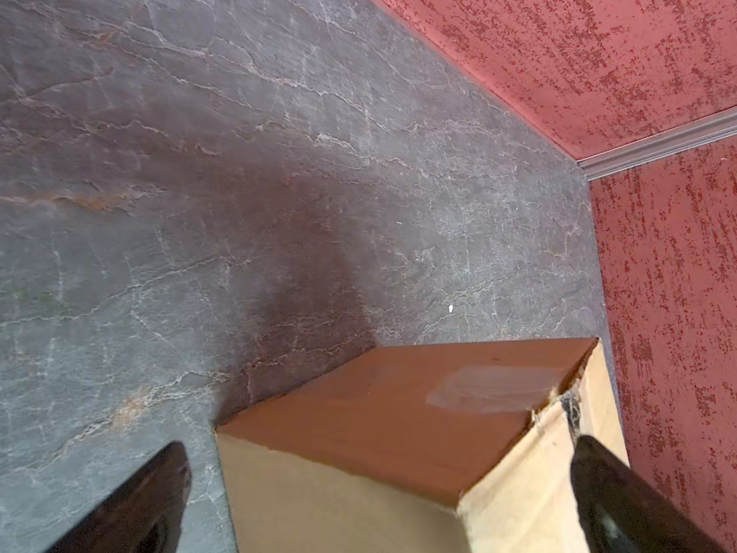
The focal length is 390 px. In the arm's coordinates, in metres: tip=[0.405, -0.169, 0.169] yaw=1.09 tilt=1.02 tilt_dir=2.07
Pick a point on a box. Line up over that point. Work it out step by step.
Box: at (394, 472)
Where the gripper would land: (173, 418)
Error right in the picture ≈ 0.027 m
Error up in the picture ≈ -0.009 m
Picture right, in the arm's axes = (cos(yaw), sin(yaw)) = (cos(1.09), sin(1.09)) = (0.462, 0.887)
Picture up, in the arm's axes = (-sin(yaw), cos(yaw)) = (-0.887, 0.462)
Move = error right * picture right + error up * picture up = 0.027 * (0.462, 0.887) + (-0.009) * (-0.887, 0.462) = (0.020, 0.020) m
Goal = tip + move = (0.405, -0.169) + (0.020, 0.020) = (0.425, -0.149) m
Length of the move = sqrt(0.020^2 + 0.020^2) = 0.028 m
Already lined up (within 0.02 m)? 0.028 >= 0.02, so no
